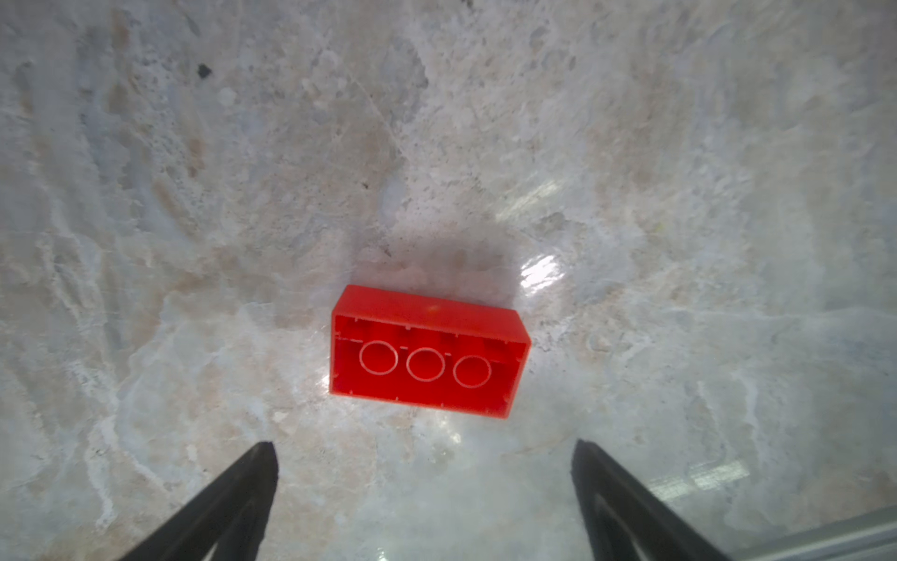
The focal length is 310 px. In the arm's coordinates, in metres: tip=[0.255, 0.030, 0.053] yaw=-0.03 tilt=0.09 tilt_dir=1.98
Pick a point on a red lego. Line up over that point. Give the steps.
Red lego: pixel (437, 353)
Going straight down, the gripper lands at: (423, 411)
Offset right in the image ≈ 0.004 m
Offset up in the image ≈ 0.022 m
Image right, in the arm's axes = (cos(yaw), sin(yaw)) = (cos(-0.03), sin(-0.03)) = (1.000, -0.030)
Image up, in the arm's axes = (-sin(yaw), cos(yaw)) = (0.030, 1.000)
Move = offset right × image right + offset up × image up = 0.004 × (1.000, -0.030) + 0.022 × (0.030, 1.000) = (0.005, 0.022) m
Goal = tip + move = (0.255, 0.030) + (0.005, 0.022) = (0.260, 0.052) m
Length of the move = √(0.005² + 0.022²) = 0.023 m
Lined up to begin with (within 0.02 m)? 0.023 ≥ 0.02, so no
